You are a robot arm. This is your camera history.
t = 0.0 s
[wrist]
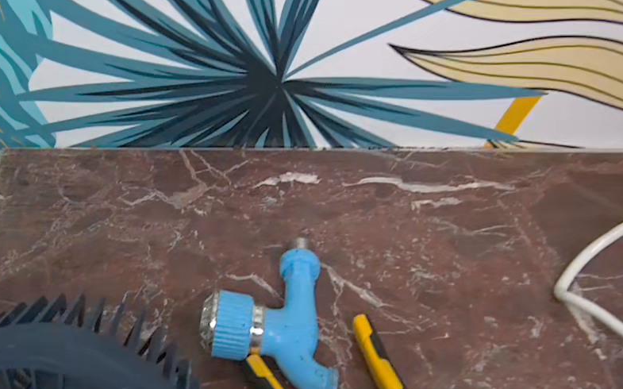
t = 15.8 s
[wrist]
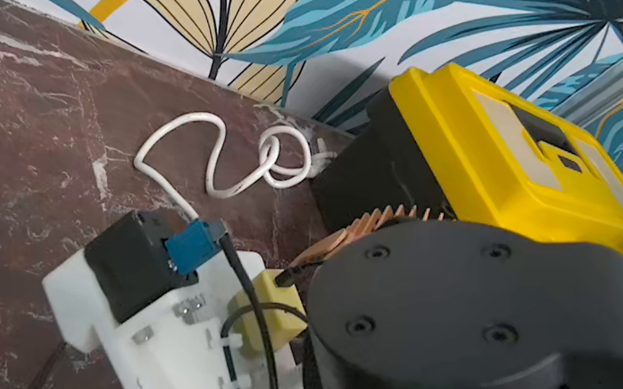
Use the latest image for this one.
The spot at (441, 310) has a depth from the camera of 127mm.
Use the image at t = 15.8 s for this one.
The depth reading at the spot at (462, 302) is 129mm.
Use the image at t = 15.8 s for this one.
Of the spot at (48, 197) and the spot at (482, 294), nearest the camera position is the spot at (482, 294).
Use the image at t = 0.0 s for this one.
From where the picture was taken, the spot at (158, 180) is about 456mm away.
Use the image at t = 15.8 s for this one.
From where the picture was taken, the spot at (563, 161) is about 574mm away.
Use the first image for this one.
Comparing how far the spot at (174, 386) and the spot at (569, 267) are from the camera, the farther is the spot at (569, 267).
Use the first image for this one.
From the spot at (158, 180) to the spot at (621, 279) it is 342mm.
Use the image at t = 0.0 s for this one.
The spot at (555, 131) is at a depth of 533mm.
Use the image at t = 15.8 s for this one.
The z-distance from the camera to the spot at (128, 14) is 509mm.
